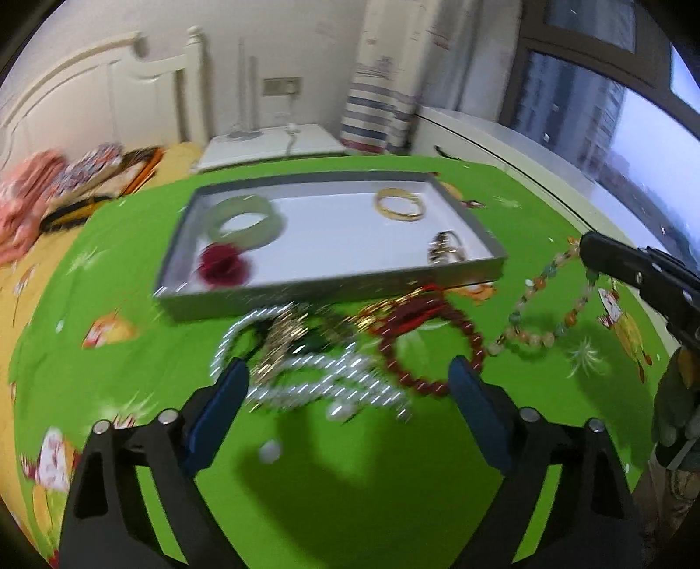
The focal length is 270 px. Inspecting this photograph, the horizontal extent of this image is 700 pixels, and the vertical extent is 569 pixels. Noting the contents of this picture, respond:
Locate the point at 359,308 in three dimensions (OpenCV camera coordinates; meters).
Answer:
(0.008, 0.016, 0.203)

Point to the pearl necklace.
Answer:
[315, 391]

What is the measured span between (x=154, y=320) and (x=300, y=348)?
0.125 m

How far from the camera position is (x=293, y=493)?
0.113 metres

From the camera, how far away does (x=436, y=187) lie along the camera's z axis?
315 millimetres

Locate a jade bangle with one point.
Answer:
(246,216)

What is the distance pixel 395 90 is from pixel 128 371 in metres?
1.010

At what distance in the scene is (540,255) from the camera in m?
0.284

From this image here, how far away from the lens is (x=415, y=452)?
5.29 inches

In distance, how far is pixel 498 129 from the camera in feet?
2.178

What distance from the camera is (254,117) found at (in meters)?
1.005

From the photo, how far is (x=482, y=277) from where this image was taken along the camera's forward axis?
0.750 ft

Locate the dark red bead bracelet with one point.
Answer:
[431, 346]

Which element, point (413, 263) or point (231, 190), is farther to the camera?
point (231, 190)

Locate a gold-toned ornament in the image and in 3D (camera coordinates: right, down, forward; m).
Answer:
[280, 341], at (-0.044, 0.034, 0.166)

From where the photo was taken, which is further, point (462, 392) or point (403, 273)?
point (403, 273)

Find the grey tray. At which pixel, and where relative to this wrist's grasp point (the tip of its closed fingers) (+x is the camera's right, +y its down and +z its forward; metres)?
[306,297], offset (-0.029, -0.028, 0.056)

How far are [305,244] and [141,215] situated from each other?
24.5 cm

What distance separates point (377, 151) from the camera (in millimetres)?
957

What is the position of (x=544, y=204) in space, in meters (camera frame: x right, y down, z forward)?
(0.386, -0.164, 0.411)

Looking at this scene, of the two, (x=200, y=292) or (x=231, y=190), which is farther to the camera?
(x=231, y=190)

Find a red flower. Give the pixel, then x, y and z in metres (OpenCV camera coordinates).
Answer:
(221, 267), at (-0.099, -0.016, 0.192)

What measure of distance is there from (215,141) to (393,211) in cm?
105.6
